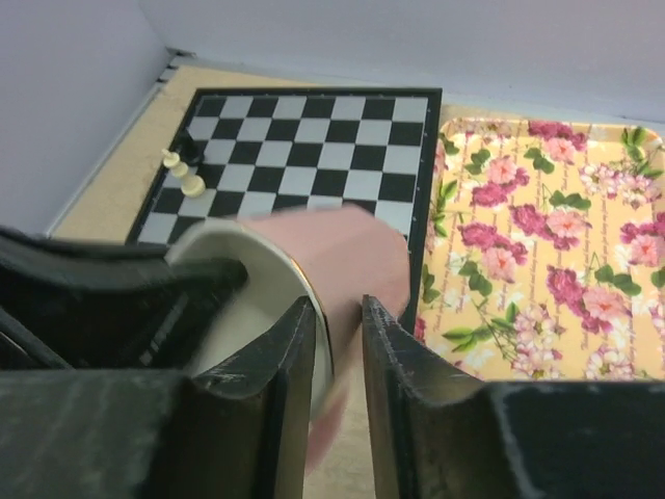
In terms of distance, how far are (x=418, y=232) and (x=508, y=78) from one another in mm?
231

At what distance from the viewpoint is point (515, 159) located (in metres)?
0.423

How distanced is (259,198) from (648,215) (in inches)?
14.81

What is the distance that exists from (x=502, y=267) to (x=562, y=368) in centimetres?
9.7

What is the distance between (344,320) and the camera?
0.139 meters

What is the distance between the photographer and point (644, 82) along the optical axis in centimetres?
41.2

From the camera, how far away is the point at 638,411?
0.032 m

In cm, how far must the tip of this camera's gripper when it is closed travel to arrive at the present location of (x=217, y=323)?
6.1

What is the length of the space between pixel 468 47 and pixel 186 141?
1.082ft

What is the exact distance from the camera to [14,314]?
10.4 centimetres

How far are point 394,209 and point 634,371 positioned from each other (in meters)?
0.239

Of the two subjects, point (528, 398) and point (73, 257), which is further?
point (73, 257)

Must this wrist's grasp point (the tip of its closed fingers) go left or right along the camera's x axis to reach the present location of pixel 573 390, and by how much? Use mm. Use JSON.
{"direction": "right", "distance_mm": 21}

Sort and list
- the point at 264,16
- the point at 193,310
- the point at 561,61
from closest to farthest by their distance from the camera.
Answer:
the point at 193,310 < the point at 561,61 < the point at 264,16

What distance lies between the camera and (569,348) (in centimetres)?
33.2

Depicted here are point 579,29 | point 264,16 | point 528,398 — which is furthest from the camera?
point 264,16

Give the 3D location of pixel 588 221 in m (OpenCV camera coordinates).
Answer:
(0.231, -0.032, 0.377)

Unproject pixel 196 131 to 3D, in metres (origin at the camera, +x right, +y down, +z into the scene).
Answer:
(-0.176, -0.152, 0.498)

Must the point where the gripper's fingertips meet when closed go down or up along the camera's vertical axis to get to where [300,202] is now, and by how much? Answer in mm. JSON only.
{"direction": "up", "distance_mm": 73}

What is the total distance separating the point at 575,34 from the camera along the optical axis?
0.398 m

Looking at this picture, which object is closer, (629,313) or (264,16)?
(629,313)

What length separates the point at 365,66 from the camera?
53.0 cm

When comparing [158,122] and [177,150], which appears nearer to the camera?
[177,150]

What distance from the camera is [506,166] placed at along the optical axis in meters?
0.420

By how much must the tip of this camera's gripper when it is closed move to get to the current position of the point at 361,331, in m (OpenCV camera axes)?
(0.009, 0.010, 0.001)

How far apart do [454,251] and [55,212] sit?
0.519 m

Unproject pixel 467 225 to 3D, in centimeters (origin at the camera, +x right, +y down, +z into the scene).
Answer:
(12.3, -3.0, 39.8)
